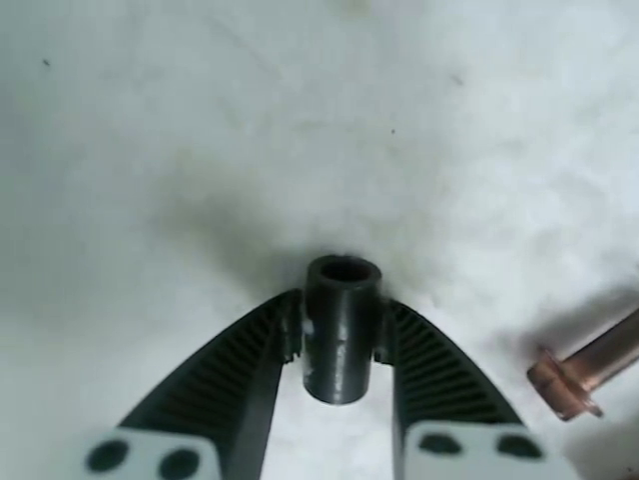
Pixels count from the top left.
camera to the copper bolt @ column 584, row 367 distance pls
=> Roughly 109 mm from the viewpoint.
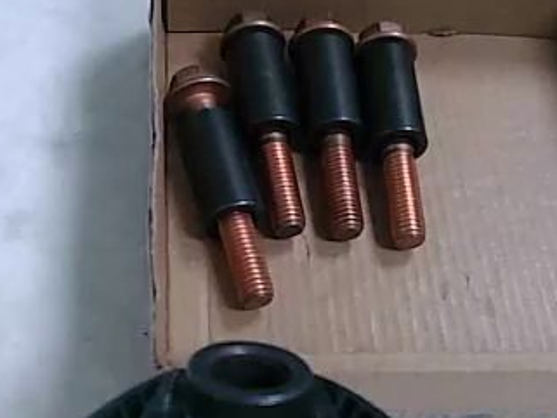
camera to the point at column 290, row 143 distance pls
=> Roughly 229 mm from the viewpoint.
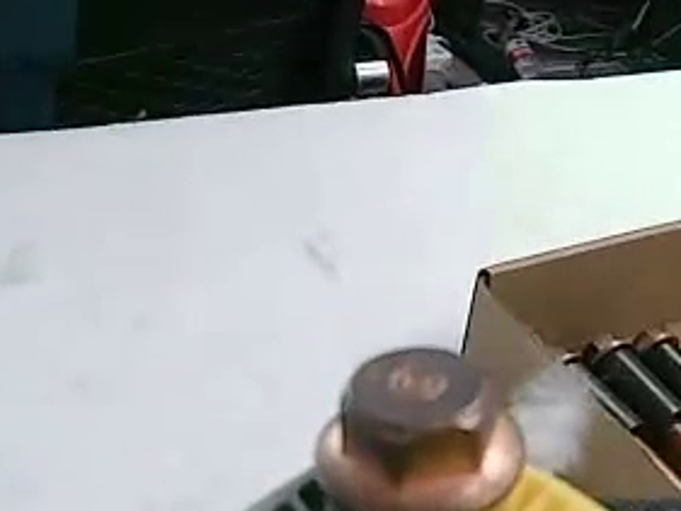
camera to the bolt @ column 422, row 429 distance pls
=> Roughly 105 mm from the viewpoint.
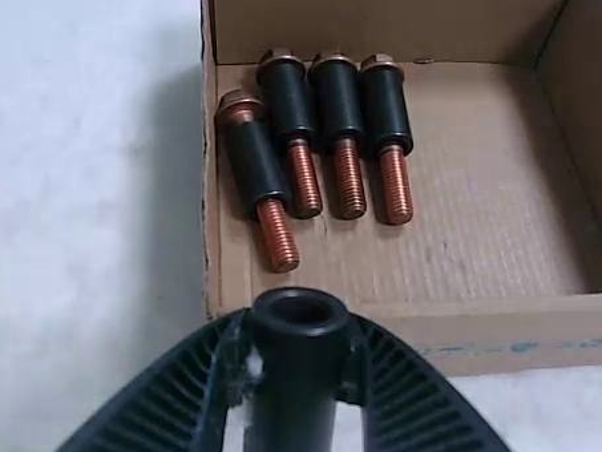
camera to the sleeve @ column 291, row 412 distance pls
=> Roughly 123 mm from the viewpoint.
